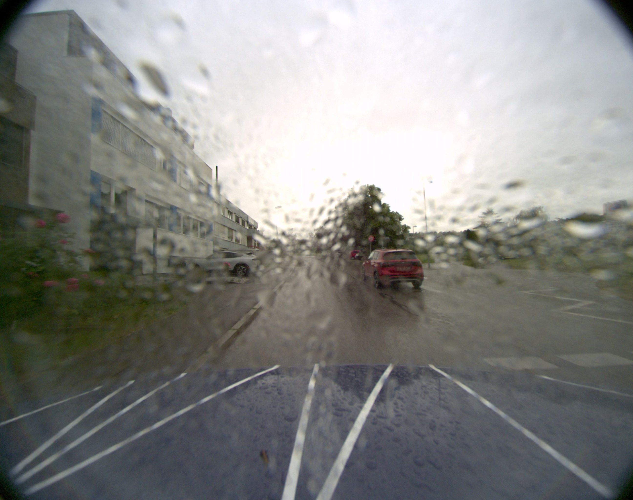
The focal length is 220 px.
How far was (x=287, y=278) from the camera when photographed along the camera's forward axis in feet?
46.2

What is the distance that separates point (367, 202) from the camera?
28.5m

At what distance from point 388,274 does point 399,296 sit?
968mm

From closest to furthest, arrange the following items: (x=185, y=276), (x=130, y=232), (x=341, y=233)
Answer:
(x=130, y=232) < (x=185, y=276) < (x=341, y=233)

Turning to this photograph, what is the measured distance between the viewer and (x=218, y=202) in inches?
1142

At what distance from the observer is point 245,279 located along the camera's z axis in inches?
505

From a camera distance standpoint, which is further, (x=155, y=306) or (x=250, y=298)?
(x=250, y=298)

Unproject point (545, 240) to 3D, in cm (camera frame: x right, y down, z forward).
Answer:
(3373, -180, 3285)

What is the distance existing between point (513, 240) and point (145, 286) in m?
70.9

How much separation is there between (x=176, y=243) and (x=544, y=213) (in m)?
71.9

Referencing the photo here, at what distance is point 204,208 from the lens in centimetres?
1797

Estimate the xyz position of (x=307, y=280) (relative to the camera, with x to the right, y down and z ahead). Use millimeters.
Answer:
(-586, 1642, 12835)

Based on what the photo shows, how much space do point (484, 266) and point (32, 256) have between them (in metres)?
33.6

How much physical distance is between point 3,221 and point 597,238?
3870 inches

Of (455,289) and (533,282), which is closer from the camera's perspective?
(455,289)

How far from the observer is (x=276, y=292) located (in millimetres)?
8865

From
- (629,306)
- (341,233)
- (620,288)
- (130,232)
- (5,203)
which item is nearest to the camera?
(629,306)

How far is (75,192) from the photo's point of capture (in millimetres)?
8620

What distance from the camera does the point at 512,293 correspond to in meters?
7.46

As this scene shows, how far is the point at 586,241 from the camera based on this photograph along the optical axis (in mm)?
47758

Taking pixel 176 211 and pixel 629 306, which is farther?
pixel 176 211

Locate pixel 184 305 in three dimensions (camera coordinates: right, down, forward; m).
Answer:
(-3.79, 1.49, 6.33)

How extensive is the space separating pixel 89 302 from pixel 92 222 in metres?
5.74
